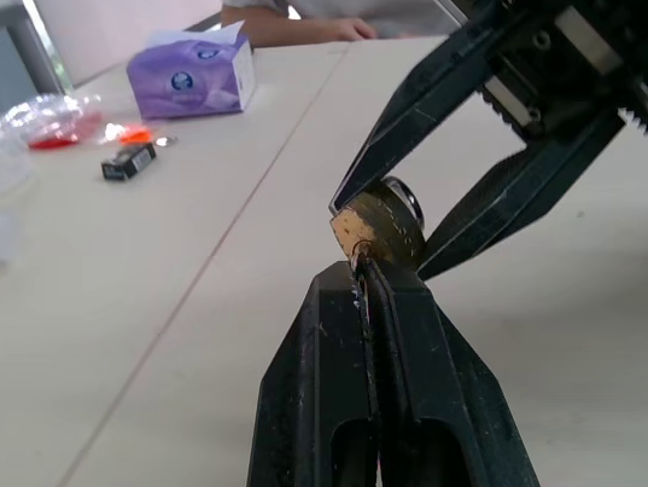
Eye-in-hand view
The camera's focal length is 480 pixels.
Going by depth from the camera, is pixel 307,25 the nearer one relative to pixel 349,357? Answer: nope
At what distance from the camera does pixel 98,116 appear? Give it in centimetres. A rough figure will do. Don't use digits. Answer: fifty-one centimetres
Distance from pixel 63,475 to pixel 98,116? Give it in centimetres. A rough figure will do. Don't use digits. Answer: forty-one centimetres
